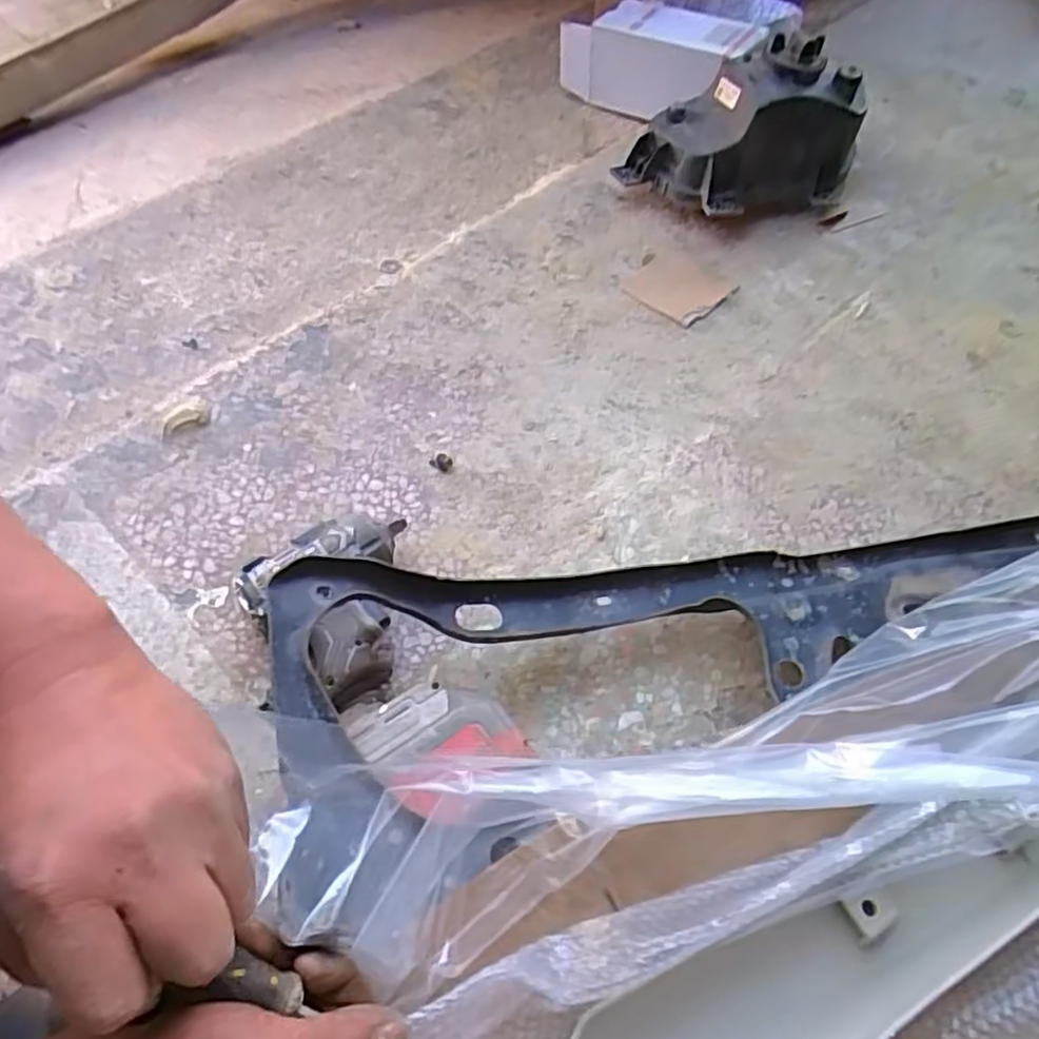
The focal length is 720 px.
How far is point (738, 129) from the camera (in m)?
0.765
